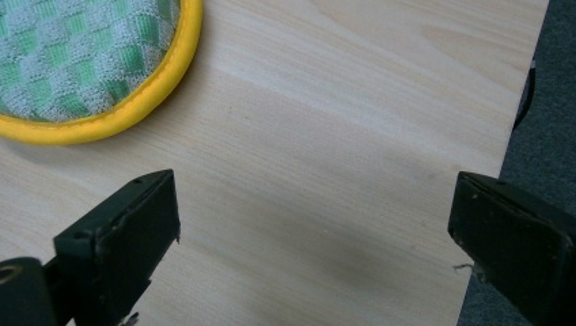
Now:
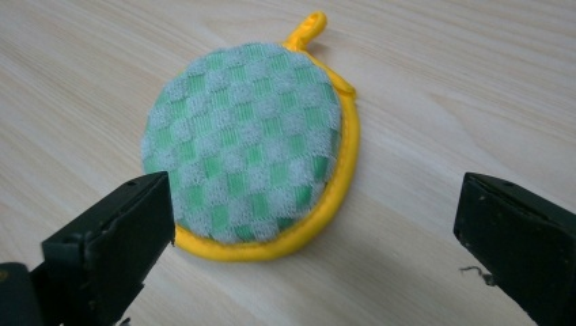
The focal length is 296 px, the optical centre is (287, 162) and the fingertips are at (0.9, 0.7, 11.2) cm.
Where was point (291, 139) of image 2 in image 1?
[116, 3]
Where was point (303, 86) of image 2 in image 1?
out of view
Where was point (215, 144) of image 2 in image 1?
[29, 18]
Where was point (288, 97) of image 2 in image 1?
out of view
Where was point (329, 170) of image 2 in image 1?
[163, 35]
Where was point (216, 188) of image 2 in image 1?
[34, 61]
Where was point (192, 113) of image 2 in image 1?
out of view
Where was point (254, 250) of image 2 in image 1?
[92, 125]
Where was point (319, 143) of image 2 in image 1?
[144, 2]
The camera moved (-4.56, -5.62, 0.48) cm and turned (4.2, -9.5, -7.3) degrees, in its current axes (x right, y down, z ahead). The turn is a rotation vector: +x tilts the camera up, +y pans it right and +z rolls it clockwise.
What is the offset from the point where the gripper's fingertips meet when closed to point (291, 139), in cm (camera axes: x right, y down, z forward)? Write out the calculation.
Same point in image 1: (116, 3)
Lens distortion: small
With the camera's turn undone = (116, 3) rotated by (-4.2, 9.5, 7.3) degrees = (198, 25)
Parallax in y = 25 - 139 = -114 px
Pixels from centre = 25 - 162 = -137 px
Depth = (focal length * move down - pixels from centre * move ahead) / parallax = (296 * (-5.62) - (-137) * 0.48) / (-114) = (-1663.52 - (-65.76)) / (-114) = -1597.76 / (-114) = 14.0 cm
Right of the camera = (x - centre x) * depth / focal length = (291 - 287) * 14.0 / 296 = 0.2 cm
Down from the camera = (y - centre y) * depth / focal length = (139 - 162) * 14.0 / 296 = -1.1 cm
Offset = (right, down, depth) - fingertips = (0.2, -1.1, 14.0) - (0.9, 0.7, 11.2) = (-0.7, -1.8, 2.8) cm
Between the fingers? no
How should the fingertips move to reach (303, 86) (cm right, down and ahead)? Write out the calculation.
Same point in image 1: out of view, so can't triangulate
Depth ~ 14.6 cm
Right of the camera = (x - centre x) * depth / focal length = (303 - 287) * 14.6 / 296 = 0.8 cm
Down from the camera = (y - centre y) * depth / focal length = (86 - 162) * 14.6 / 296 = -3.7 cm
Offset = (right, down, depth) - fingertips = (0.8, -3.7, 14.6) - (0.9, 0.7, 11.2) = (-0.1, -4.4, 3.4) cm
Between the fingers? no
